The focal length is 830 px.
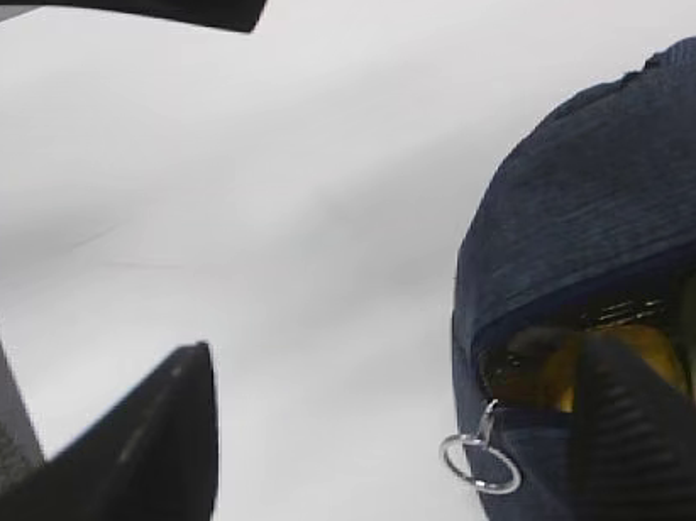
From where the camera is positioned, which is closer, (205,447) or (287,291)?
(205,447)

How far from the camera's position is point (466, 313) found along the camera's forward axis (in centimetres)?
25.4

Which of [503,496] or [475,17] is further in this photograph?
[475,17]

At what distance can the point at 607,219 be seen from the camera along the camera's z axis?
22.8 cm

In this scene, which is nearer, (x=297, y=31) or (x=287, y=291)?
(x=287, y=291)

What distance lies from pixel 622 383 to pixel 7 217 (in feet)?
1.565

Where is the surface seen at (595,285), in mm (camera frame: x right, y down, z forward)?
(68, 7, 227)

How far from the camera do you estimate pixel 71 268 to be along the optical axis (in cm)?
47.5

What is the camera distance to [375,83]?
55.5cm

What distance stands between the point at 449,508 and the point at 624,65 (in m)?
0.328

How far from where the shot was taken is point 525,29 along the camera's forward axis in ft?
1.892

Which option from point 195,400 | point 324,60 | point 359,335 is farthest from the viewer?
point 324,60

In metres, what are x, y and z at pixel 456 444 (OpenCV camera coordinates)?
(0.048, 0.081, 0.370)

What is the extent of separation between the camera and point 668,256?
221 mm

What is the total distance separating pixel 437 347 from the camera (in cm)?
40.5

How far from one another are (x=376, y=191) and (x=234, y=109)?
13.2cm

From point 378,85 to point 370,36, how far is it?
6.2 cm

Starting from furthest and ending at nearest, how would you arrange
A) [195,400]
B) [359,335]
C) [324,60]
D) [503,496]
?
1. [324,60]
2. [359,335]
3. [503,496]
4. [195,400]

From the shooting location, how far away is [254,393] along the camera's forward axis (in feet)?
1.323

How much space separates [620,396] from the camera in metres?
0.097

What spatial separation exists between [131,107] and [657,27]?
0.366 m

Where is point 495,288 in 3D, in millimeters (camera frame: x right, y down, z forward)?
(43, 8, 239)

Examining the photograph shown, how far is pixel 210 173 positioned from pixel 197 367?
0.417 metres
